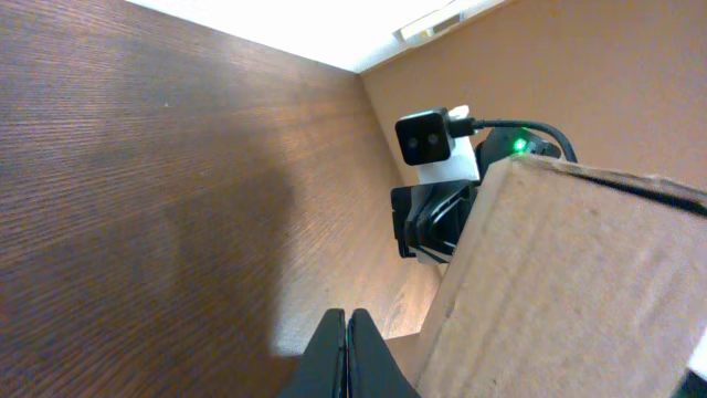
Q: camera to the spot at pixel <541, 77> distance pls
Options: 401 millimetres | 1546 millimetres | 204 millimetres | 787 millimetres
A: 787 millimetres
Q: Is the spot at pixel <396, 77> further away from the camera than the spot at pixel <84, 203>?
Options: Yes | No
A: Yes
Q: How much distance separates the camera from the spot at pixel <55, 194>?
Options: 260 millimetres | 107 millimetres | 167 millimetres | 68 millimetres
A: 167 millimetres
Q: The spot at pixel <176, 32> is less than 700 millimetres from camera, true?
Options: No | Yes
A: Yes
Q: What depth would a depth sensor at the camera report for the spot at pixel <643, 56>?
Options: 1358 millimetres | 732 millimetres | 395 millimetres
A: 732 millimetres
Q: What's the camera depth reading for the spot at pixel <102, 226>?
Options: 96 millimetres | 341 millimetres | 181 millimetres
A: 181 millimetres
